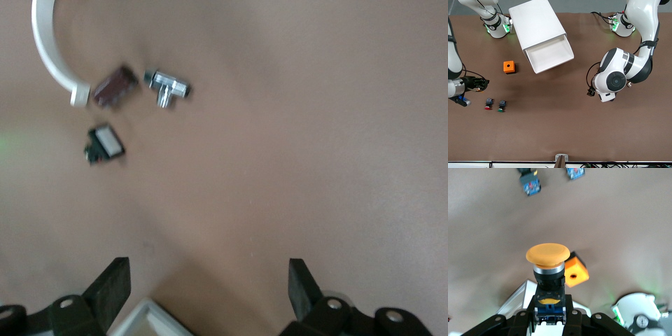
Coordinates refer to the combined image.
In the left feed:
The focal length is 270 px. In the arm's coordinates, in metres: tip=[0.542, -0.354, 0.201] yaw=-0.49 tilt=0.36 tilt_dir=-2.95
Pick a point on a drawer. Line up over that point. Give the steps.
Drawer: pixel (149, 317)
Spot straight below the gripper: (262, 171)
Error right in the image ≈ -0.185 m
Error up in the image ≈ -0.271 m
Image right, in the arm's axes = (cos(yaw), sin(yaw)) = (cos(-0.49), sin(-0.49)) = (0.882, -0.471)
Image up, in the arm's axes = (-sin(yaw), cos(yaw)) = (0.471, 0.882)
Move = error right × image right + error up × image up = -0.185 × (0.882, -0.471) + (-0.271) × (0.471, 0.882) = (-0.291, -0.152) m
Target = tip + move = (0.542, -0.354) + (-0.291, -0.152) = (0.251, -0.506) m
Distance to move = √((-0.291)² + (-0.152)²) = 0.328 m
Lined up before moving (within 0.02 m)? 0.328 ≥ 0.02, so no
